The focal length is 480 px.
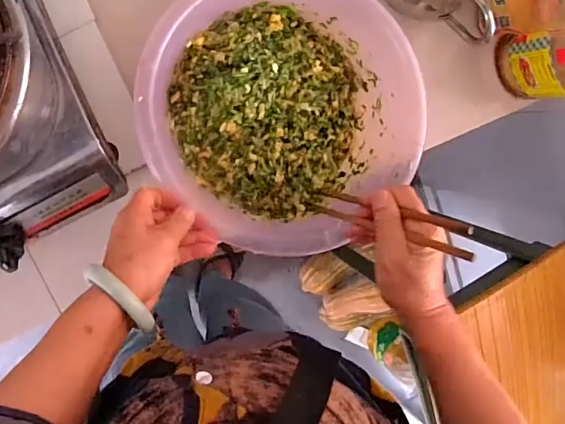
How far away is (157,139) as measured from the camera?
1.423 feet

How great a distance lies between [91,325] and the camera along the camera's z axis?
32.9 cm

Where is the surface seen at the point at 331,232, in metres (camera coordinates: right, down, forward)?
(0.049, 0.020, 0.471)

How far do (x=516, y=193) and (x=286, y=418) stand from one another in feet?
2.56

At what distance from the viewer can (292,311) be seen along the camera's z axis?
129.0 centimetres

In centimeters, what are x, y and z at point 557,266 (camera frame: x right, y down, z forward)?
(38.1, 6.3, 57.1)

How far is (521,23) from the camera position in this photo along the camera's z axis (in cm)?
51.6

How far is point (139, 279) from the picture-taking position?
0.36 meters

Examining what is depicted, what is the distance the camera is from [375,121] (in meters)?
0.53

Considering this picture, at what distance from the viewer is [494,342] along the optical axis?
56.9 cm

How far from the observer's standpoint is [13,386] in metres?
0.30

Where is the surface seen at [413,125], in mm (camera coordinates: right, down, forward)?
(138, -91, 480)

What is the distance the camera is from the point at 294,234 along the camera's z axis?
471 millimetres

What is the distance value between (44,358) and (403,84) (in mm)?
424
